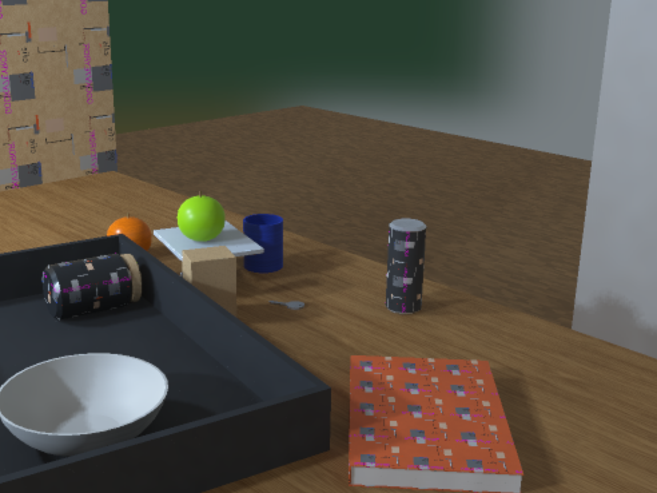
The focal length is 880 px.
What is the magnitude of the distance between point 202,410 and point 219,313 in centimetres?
14.0

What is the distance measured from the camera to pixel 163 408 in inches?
39.76

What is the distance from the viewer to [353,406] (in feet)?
3.23

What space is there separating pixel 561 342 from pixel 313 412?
17.88 inches

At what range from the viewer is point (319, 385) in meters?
0.92

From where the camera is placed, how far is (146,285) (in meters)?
1.31

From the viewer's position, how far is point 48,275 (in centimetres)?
121.4

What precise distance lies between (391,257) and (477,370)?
9.98 inches

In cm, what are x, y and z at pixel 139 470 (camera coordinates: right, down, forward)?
(-17.7, 21.1, 81.3)

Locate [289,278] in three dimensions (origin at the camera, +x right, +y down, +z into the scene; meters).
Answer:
(-0.065, 0.053, 1.424)

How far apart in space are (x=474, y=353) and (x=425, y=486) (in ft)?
1.08

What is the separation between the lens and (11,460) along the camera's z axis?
35.33 inches

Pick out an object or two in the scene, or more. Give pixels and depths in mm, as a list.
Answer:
- mug (266, 238): 1426 mm
- bowl (82, 402): 996 mm
- jar (91, 285): 1220 mm
- book (429, 426): 950 mm

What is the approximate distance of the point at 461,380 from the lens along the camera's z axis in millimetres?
1055

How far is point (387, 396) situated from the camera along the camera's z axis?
101.2cm
